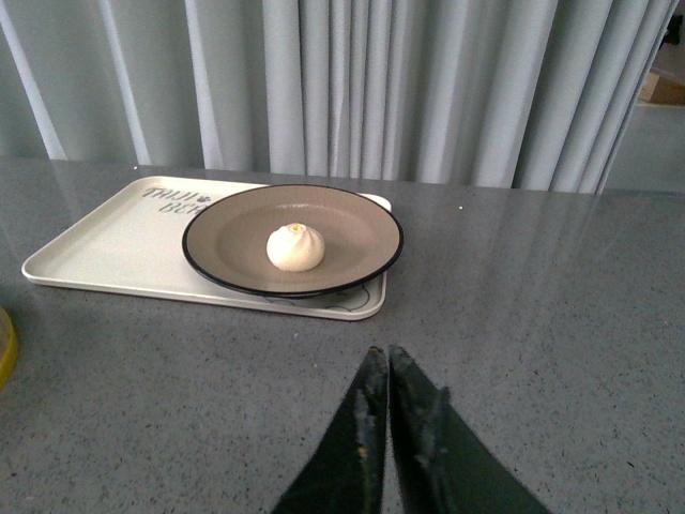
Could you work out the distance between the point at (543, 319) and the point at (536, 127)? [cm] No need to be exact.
37 cm

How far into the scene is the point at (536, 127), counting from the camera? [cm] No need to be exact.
65 cm

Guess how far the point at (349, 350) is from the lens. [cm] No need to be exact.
37 cm

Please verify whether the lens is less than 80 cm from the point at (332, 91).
yes

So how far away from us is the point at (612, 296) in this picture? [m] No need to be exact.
0.45 m

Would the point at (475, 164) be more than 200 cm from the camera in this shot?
no

